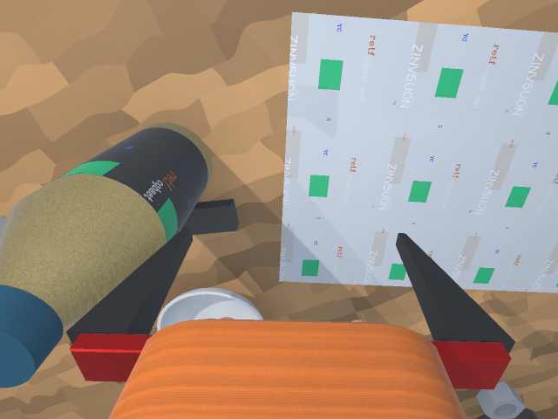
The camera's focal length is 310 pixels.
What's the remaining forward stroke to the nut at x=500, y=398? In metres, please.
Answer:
0.077 m.
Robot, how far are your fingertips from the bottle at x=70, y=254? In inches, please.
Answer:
3.4 in.
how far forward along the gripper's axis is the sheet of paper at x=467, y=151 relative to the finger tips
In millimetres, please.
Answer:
101 mm.
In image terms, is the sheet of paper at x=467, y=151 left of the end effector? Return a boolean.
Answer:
False
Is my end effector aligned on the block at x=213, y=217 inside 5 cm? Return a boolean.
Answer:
False
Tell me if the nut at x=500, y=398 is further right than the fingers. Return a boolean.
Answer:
True
